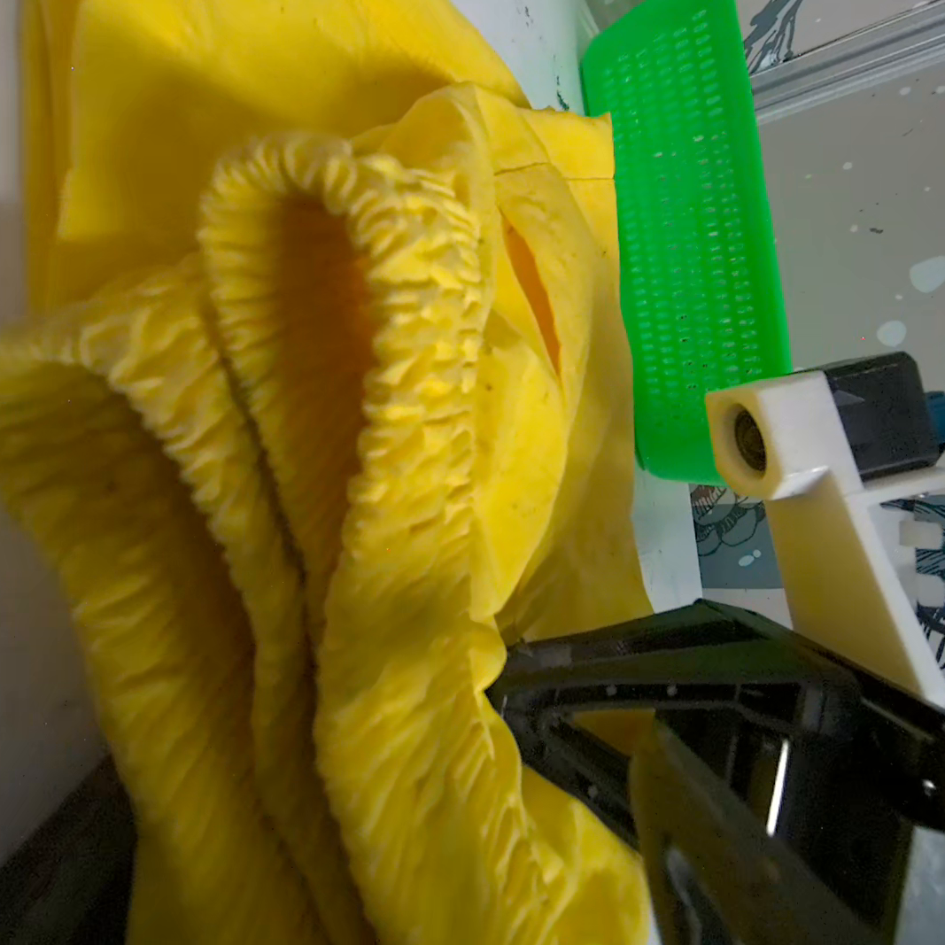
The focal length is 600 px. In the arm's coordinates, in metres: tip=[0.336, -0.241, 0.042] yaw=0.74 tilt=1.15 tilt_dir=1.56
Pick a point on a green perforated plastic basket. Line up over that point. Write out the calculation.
Green perforated plastic basket: pixel (666, 76)
Spot straight below the gripper: (231, 726)
Error right in the image ≈ 0.279 m
Error up in the image ≈ 0.318 m
Image right, in the arm's axes = (cos(yaw), sin(yaw)) = (cos(0.74), sin(0.74)) = (0.738, 0.674)
Image up, in the arm's axes = (-sin(yaw), cos(yaw)) = (-0.674, 0.738)
Move = error right × image right + error up × image up = 0.279 × (0.738, 0.674) + 0.318 × (-0.674, 0.738) = (-0.008, 0.423) m
Goal = tip + move = (0.336, -0.241) + (-0.008, 0.423) = (0.328, 0.182) m
Distance to move = √((-0.008)² + 0.423²) = 0.423 m
Already lined up (within 0.02 m)? 0.423 ≥ 0.02, so no
